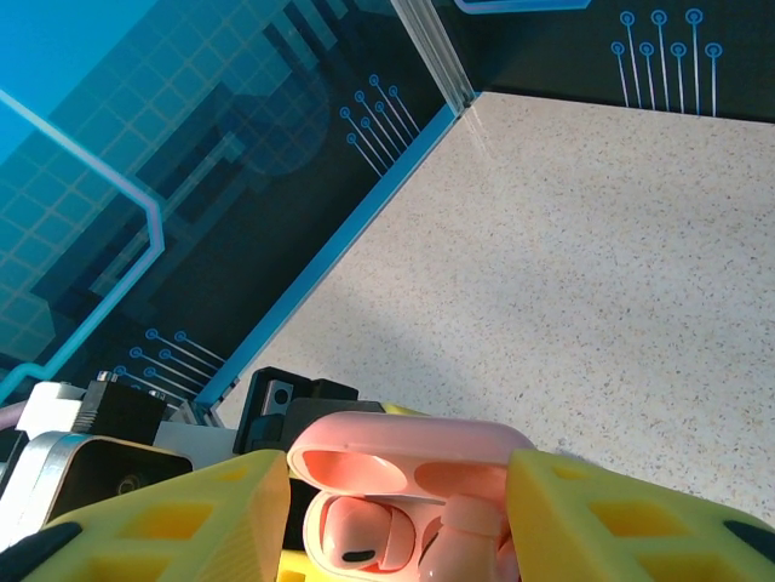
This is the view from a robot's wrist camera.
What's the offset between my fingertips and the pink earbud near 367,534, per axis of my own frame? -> 0.6cm to the left; 2.4cm down; 0.4cm forward
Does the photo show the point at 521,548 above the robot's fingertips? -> no
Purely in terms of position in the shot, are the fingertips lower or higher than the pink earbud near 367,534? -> higher
